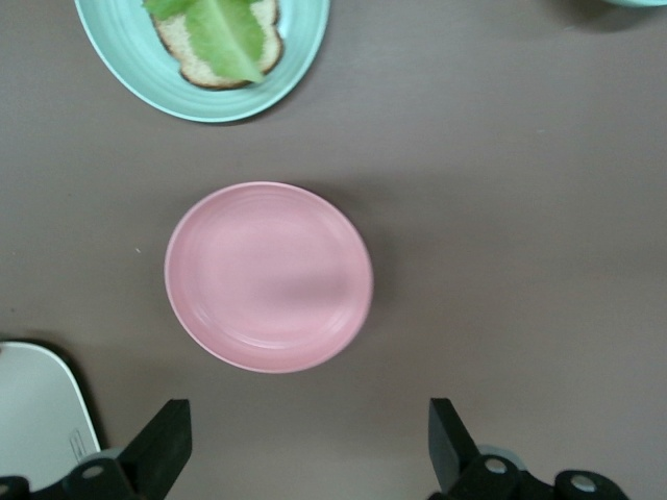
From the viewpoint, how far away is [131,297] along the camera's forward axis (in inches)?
16.67

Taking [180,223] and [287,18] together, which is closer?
[287,18]

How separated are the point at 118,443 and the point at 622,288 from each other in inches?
23.46

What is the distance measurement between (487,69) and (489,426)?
0.385 meters

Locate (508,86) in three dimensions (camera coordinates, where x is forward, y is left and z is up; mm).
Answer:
(354, -151, 148)

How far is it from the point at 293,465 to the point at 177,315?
0.242 meters

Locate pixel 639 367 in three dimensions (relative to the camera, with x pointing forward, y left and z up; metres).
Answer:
(0.442, -0.334, -0.125)

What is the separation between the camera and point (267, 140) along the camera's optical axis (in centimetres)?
37.2

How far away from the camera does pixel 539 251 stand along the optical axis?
402mm

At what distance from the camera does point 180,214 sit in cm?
39.6

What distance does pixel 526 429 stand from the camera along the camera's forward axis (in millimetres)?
470

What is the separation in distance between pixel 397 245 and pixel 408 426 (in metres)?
0.223

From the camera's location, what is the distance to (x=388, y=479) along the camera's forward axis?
0.496 m

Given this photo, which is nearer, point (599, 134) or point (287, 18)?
point (287, 18)

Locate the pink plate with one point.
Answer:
(269,275)

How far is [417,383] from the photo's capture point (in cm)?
45.3

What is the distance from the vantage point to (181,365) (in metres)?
0.449

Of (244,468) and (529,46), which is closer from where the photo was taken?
(529,46)
